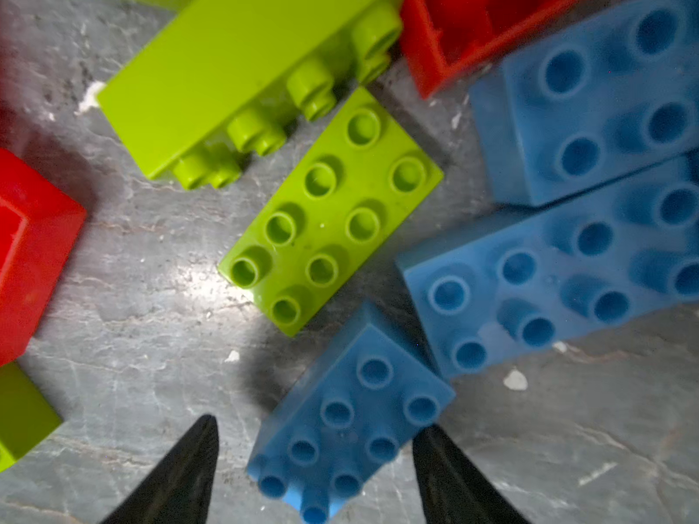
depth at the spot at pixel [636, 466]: 11.2 cm
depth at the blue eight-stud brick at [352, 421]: 8.2 cm
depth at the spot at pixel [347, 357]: 8.2 cm
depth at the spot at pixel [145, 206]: 9.1 cm
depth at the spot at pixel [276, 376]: 10.5 cm
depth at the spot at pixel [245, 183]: 8.9 cm
